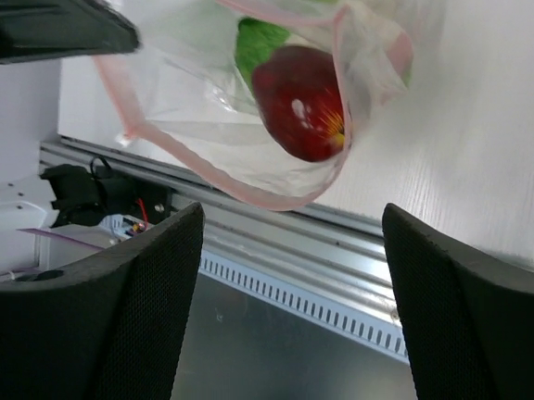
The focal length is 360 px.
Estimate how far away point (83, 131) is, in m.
0.679
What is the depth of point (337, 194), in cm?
44.4
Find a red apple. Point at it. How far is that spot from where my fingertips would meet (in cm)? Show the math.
Where the fingertips would meet: pixel (290, 221), depth ≈ 14.9 cm
Red apple: pixel (294, 84), depth ≈ 24.2 cm
Forward = object depth − fingertip depth = 24.2 − 14.9 = 9.3 cm
Right of the fingertips ≈ 0.2 cm
Down from the fingertips ≈ -8.1 cm
Distance = √(forward² + right² + down²) = √(9.3² + 0.2² + (-8.1)²) = 12.3 cm
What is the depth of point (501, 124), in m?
0.354
